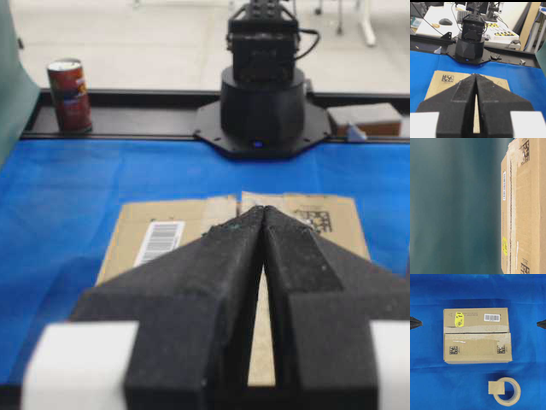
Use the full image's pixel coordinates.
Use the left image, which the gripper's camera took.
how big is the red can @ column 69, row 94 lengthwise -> 11.3 cm.
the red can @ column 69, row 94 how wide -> 5.3 cm.
